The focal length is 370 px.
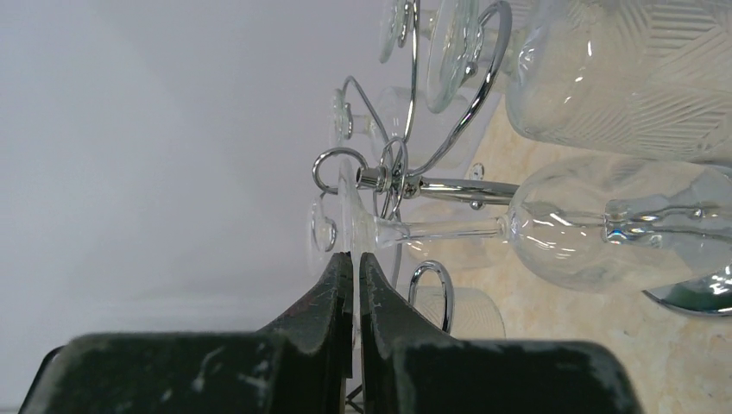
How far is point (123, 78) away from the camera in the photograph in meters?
0.532

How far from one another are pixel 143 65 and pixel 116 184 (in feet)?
0.677

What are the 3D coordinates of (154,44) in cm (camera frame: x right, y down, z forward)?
(-29.5, -23.1, 51.6)

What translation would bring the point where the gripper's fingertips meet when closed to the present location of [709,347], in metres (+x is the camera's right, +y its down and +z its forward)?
(0.310, 0.102, 0.180)

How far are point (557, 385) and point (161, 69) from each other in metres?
0.631

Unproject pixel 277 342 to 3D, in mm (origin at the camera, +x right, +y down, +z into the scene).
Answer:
(-8, 13, 36)

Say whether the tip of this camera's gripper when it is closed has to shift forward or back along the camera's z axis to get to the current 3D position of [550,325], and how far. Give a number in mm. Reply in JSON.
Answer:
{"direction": "forward", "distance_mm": 344}

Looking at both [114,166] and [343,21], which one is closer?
[343,21]

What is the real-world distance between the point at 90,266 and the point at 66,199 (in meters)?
0.140

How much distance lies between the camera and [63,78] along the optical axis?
519 mm

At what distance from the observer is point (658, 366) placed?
365mm

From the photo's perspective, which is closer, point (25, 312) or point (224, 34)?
point (224, 34)

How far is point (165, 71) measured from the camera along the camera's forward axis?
53.7 centimetres

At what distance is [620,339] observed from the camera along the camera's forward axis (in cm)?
40.3

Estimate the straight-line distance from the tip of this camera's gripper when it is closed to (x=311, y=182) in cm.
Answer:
54.5

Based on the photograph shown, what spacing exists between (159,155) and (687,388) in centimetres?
72.8

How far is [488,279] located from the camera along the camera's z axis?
24.67 inches

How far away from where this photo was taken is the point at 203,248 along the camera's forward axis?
2.329ft

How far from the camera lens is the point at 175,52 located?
0.526 metres

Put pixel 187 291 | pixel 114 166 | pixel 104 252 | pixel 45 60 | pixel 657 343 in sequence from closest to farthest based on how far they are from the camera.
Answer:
pixel 657 343 < pixel 45 60 < pixel 114 166 < pixel 104 252 < pixel 187 291

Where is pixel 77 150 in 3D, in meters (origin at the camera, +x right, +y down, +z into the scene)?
(-0.449, -0.092, 0.572)

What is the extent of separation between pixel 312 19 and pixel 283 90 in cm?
11.3

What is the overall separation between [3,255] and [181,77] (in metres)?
0.456

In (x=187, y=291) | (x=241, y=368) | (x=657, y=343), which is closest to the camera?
(x=241, y=368)

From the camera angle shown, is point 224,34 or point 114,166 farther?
point 114,166

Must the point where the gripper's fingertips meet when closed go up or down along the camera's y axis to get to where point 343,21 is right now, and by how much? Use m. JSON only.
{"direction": "up", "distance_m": 0.297}

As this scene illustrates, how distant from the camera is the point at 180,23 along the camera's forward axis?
0.508 metres
